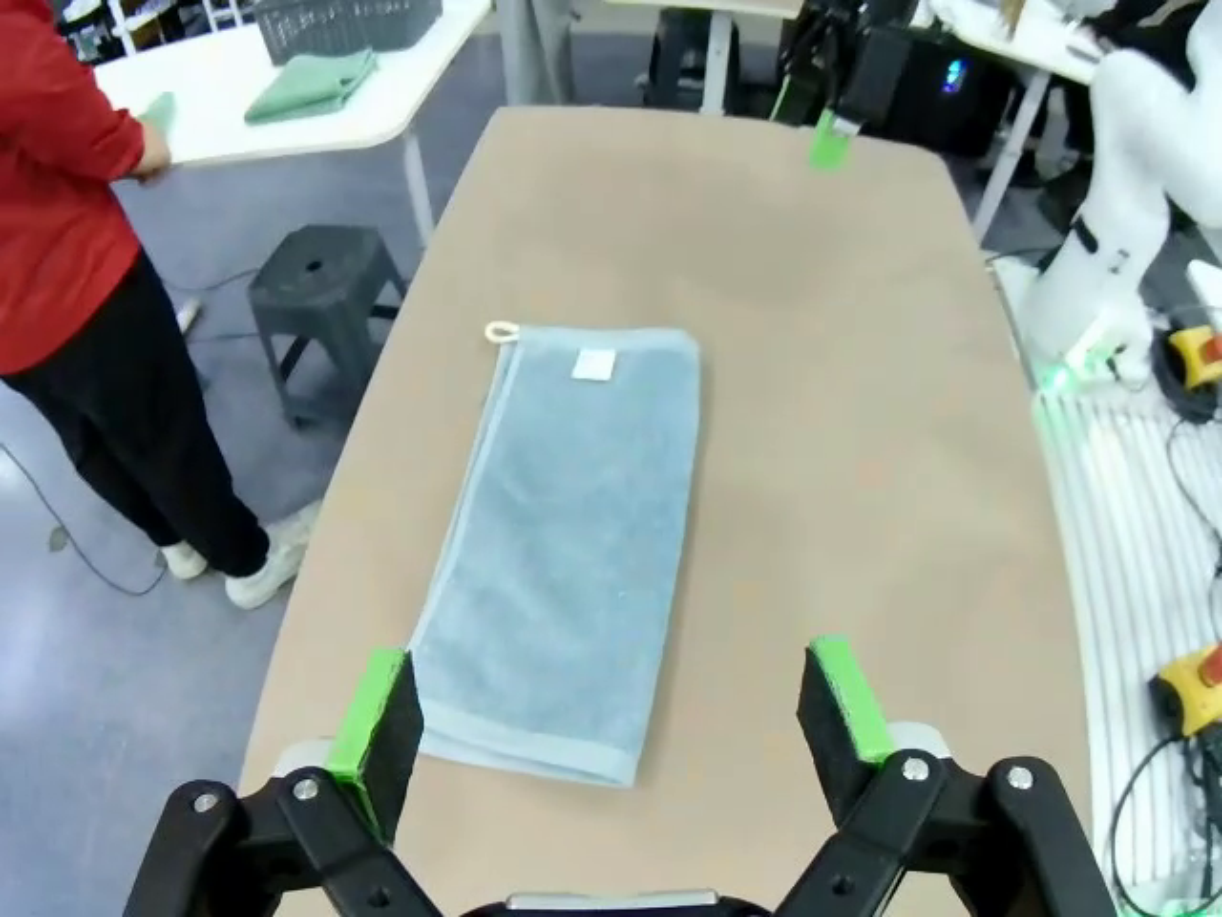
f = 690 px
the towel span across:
16.7 cm.
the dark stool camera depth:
130.1 cm.
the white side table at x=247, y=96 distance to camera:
93.2 cm.
